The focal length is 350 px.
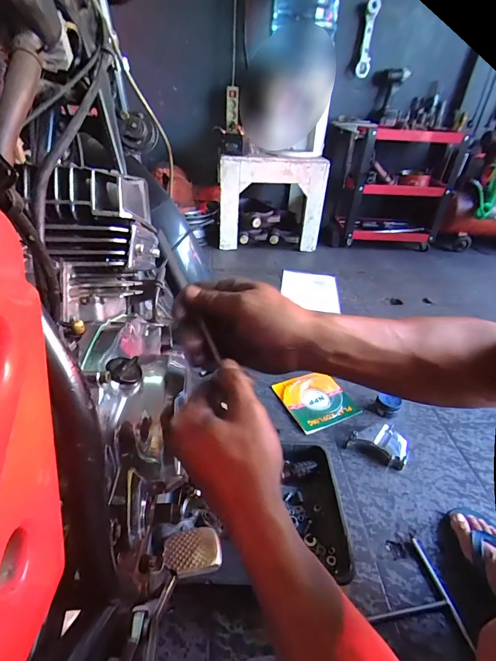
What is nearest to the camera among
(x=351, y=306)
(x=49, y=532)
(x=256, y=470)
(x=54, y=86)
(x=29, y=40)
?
(x=49, y=532)

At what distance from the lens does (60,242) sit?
321 millimetres

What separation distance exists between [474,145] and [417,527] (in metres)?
1.71

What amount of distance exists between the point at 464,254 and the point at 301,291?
3.316 ft

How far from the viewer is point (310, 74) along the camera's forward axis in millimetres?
1713

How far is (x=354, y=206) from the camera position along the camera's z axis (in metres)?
1.61

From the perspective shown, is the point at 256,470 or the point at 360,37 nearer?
the point at 256,470

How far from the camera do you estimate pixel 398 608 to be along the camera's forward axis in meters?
0.57

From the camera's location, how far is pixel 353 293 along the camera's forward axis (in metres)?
1.39

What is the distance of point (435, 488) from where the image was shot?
74.2cm

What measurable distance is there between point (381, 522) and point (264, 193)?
1512 mm

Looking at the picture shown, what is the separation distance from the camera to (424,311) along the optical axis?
1323 mm

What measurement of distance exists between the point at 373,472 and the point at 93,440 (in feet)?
2.33

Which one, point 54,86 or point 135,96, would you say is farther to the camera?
point 135,96

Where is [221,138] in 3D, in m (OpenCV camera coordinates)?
(-0.111, -0.798, 1.442)

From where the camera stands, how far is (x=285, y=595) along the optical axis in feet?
0.71

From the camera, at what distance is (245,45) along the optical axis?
1454 mm

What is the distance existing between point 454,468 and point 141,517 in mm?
751

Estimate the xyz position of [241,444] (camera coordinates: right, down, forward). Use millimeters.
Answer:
(-5, 80, 244)

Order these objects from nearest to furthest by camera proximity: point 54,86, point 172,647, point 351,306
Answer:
point 54,86
point 172,647
point 351,306

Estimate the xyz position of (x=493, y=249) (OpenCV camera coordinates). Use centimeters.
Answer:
(129.0, -42.7, 182.0)

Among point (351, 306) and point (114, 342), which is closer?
point (114, 342)

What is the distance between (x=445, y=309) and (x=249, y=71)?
4.586ft
